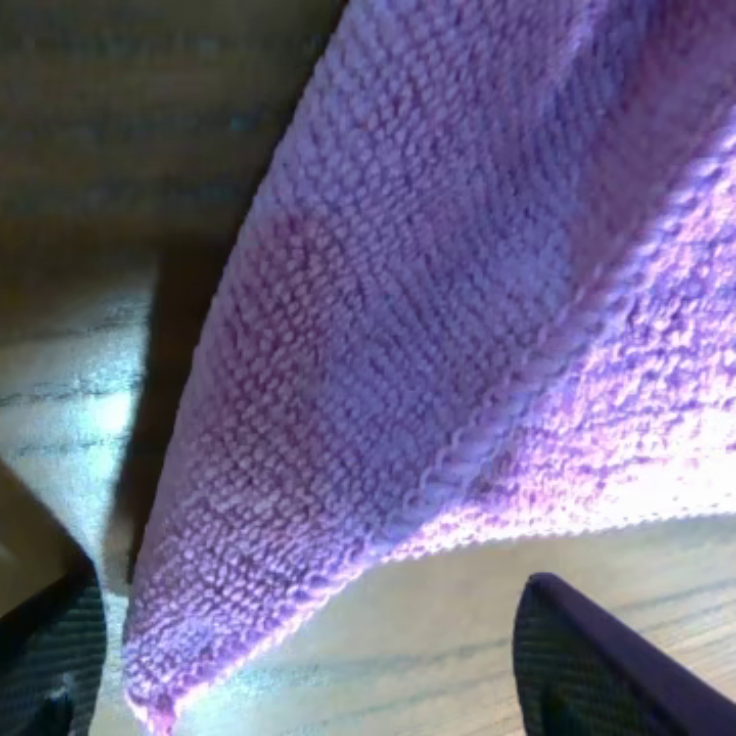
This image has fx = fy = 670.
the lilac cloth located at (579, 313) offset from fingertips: 3 cm right; 4 cm up; 0 cm forward
